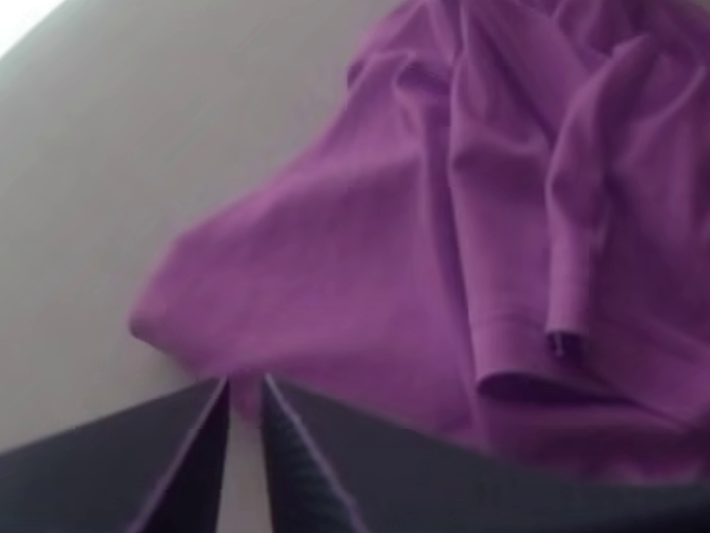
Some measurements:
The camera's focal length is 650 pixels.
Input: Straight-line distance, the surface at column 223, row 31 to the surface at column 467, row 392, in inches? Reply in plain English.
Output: Approximately 8.6 inches.
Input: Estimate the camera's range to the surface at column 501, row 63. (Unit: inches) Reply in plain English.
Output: 9.1 inches from the camera.
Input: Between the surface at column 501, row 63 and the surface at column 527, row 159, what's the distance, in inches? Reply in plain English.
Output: They're about 1.8 inches apart.
